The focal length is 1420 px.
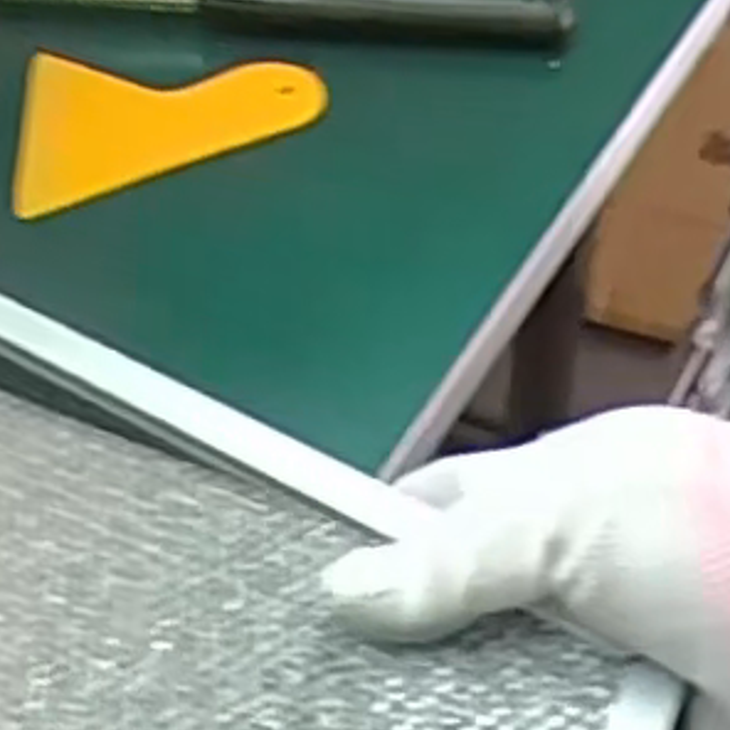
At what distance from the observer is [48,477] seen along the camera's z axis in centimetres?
35.2

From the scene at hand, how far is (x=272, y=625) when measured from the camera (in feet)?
1.053

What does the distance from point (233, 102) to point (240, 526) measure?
0.653 ft

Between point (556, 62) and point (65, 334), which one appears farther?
point (556, 62)

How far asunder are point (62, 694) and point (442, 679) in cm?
8.3

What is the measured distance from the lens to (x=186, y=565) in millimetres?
333

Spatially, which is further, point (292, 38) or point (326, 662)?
point (292, 38)

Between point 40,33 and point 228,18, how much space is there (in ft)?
0.226

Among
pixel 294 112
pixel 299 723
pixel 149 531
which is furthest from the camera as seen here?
pixel 294 112

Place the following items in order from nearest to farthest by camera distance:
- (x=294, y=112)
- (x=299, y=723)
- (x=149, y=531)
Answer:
(x=299, y=723)
(x=149, y=531)
(x=294, y=112)

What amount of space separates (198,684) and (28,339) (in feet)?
0.363

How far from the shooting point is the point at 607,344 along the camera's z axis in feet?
4.539

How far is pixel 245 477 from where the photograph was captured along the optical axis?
0.344 meters

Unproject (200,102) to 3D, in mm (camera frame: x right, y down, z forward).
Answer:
(-57, -91, 487)

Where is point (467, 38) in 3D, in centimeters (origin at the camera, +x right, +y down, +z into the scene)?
(3.6, -11.5, 49.9)

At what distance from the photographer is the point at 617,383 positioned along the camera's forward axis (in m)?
1.388

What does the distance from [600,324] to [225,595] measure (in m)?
1.091

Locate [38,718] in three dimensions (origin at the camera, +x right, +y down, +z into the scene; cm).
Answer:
(-7.1, 7.7, 31.2)

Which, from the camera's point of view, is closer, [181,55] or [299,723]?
[299,723]

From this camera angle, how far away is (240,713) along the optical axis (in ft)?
1.013

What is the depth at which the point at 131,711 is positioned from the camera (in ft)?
1.023

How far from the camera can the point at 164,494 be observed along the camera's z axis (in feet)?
1.132

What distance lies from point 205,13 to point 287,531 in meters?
0.242
